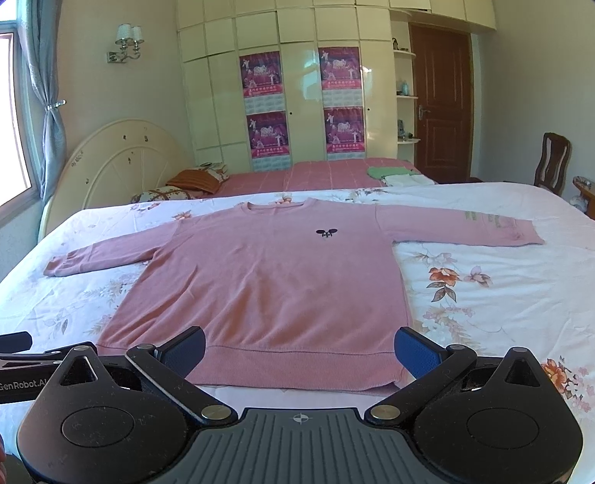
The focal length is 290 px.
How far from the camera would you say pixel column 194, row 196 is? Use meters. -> approximately 1.816 m
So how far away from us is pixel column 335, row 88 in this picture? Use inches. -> approximately 94.3 in
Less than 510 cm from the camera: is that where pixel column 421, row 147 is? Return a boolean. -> true
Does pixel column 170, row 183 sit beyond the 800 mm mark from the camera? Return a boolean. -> true
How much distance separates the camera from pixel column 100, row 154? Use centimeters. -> approximately 126.0 cm
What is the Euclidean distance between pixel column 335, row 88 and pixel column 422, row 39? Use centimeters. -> approximately 135.4 cm
